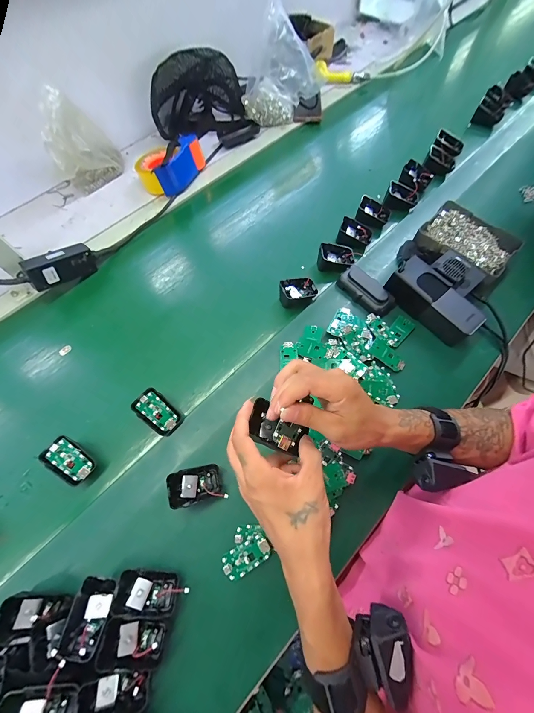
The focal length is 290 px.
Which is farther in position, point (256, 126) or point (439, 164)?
point (256, 126)

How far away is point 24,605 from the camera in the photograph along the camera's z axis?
13.23 inches

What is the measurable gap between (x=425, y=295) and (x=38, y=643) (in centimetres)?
66.6

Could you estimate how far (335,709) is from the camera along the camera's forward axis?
0.21m

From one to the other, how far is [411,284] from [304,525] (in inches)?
16.10

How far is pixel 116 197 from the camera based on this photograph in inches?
26.75

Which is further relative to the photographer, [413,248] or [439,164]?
[439,164]

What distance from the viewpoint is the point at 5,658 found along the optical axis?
30.8cm

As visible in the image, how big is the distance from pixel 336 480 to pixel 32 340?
24.86 inches

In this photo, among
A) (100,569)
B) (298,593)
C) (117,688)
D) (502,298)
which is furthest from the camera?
(502,298)

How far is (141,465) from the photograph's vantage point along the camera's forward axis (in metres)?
0.41

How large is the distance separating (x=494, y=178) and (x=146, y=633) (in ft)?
3.43

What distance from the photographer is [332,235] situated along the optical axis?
97.7 centimetres

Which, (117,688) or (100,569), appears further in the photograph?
(100,569)

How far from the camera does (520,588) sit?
0.18m

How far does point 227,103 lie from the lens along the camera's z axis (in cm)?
78.2

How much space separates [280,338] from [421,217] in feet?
1.42

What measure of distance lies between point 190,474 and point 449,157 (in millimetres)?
860

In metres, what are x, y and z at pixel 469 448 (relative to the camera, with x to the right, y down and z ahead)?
(0.240, 0.109, 0.337)

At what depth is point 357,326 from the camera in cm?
48.4

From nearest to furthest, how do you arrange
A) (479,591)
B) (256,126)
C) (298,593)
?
(479,591), (298,593), (256,126)

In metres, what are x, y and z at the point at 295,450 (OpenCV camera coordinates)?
(0.030, 0.098, 0.295)

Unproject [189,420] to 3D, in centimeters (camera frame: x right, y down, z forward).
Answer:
(-11.8, 9.8, 43.2)
